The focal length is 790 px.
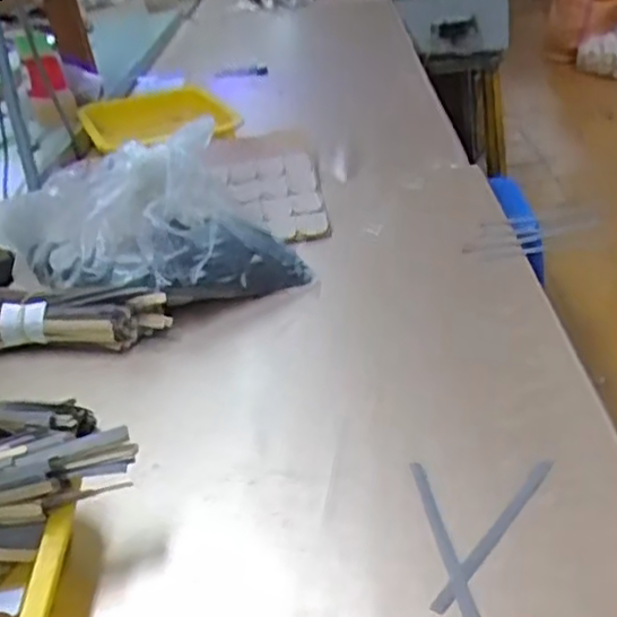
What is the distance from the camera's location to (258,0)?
2.109 meters

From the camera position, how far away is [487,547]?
441 millimetres

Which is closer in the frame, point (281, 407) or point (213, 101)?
point (281, 407)

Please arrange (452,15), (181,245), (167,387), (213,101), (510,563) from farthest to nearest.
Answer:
(452,15), (213,101), (181,245), (167,387), (510,563)

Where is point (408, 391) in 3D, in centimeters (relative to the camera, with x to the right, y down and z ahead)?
(7.4, 6.1, 57.7)

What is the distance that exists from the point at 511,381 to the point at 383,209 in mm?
328

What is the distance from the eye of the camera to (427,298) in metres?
0.675

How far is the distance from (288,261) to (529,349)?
0.256m

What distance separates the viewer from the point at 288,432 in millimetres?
562

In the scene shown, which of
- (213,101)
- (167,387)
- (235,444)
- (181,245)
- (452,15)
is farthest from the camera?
(452,15)

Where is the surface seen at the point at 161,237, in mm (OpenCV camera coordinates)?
(-135, -65, 738)

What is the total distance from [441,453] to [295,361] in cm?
16.0

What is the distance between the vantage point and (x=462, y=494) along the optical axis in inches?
19.07

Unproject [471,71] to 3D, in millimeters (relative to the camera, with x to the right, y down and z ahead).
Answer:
(499, -722, 2422)

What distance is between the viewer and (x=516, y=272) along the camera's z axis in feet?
2.346

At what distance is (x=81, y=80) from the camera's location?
1.267m

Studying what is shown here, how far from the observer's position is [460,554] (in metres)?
0.440

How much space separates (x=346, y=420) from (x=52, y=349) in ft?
0.921

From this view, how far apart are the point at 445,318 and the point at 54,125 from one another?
724 millimetres

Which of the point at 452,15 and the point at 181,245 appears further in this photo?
the point at 452,15

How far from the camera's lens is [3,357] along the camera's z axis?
26.65 inches

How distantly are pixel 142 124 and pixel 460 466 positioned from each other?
92.2 centimetres

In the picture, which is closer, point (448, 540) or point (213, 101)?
point (448, 540)
